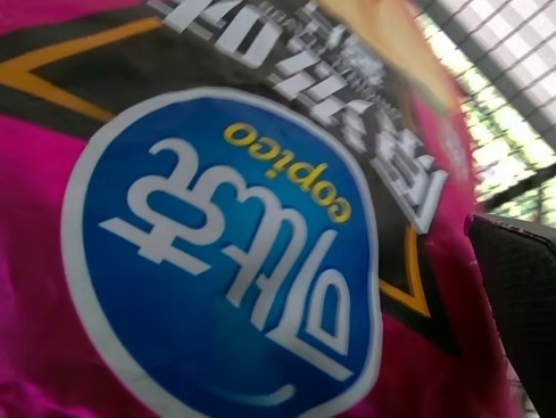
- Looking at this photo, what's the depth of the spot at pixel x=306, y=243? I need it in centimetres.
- Maybe 8.7 centimetres.
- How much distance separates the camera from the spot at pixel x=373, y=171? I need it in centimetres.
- Somewhere near 10.6 centimetres.
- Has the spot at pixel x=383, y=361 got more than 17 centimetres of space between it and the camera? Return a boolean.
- False
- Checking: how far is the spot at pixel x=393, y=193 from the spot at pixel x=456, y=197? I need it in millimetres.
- The distance is about 22 millimetres.
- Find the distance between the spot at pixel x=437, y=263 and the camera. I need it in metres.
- Approximately 0.099 metres.
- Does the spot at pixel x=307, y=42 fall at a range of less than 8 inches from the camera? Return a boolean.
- True
